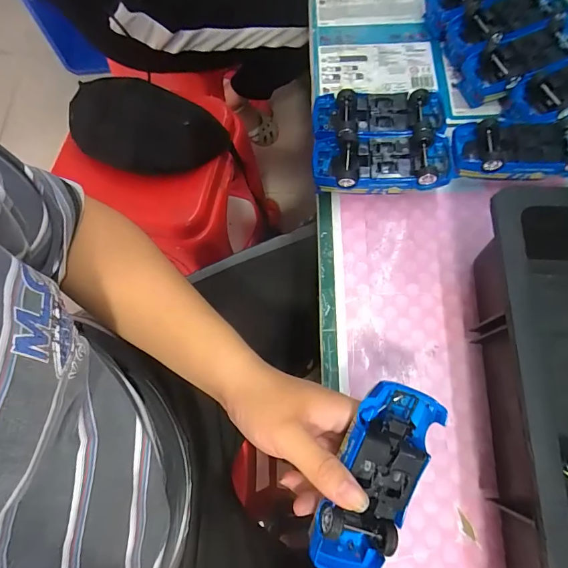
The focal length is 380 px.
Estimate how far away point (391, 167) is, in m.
0.36
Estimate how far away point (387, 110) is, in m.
0.37
